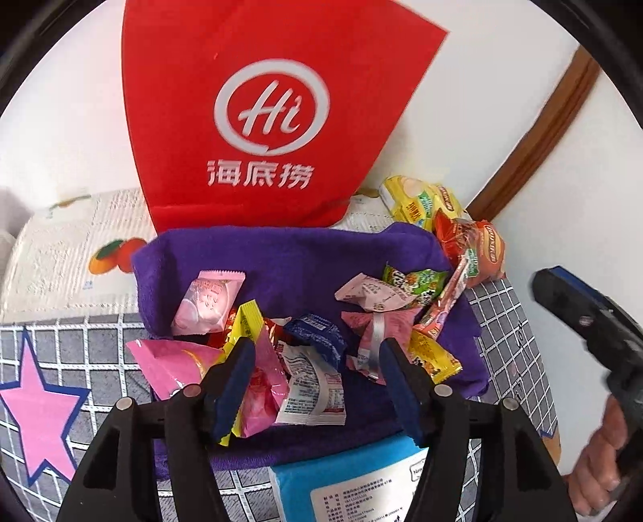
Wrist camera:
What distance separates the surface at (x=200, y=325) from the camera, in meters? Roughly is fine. The depth is 0.19 m.
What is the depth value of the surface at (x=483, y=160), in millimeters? Roughly 412 mm from the viewpoint.
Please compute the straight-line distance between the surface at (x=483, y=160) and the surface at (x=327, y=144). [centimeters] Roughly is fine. approx 45 cm
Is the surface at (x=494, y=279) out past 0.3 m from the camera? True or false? True.
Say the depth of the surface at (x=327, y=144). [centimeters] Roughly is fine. That's 19 cm.
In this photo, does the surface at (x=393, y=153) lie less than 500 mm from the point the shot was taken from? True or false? True.
